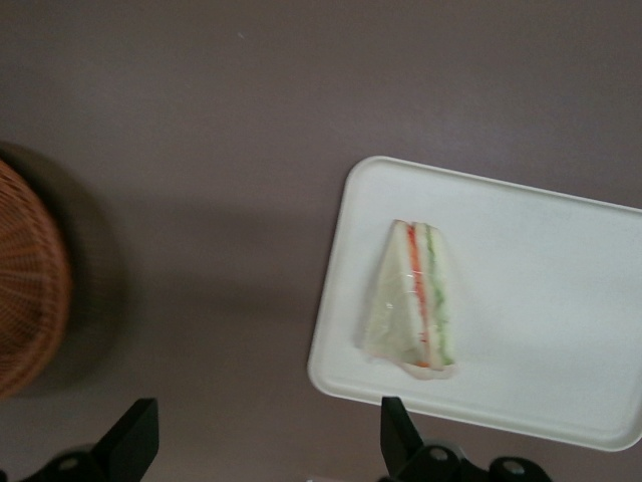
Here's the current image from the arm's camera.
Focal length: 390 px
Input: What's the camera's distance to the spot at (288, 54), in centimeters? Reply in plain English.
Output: In camera coordinates, the spot at (288, 54) has a depth of 38.2 cm.
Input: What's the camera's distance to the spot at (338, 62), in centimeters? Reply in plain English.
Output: In camera coordinates, the spot at (338, 62) has a depth of 38.1 cm.
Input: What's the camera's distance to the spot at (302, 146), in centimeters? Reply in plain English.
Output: In camera coordinates, the spot at (302, 146) has a depth of 39.7 cm.
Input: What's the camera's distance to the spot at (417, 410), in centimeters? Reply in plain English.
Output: In camera coordinates, the spot at (417, 410) has a depth of 44.4 cm.
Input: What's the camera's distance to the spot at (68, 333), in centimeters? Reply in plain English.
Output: In camera coordinates, the spot at (68, 333) has a depth of 44.5 cm.
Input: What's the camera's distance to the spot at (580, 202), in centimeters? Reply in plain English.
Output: In camera coordinates, the spot at (580, 202) has a depth of 39.4 cm.
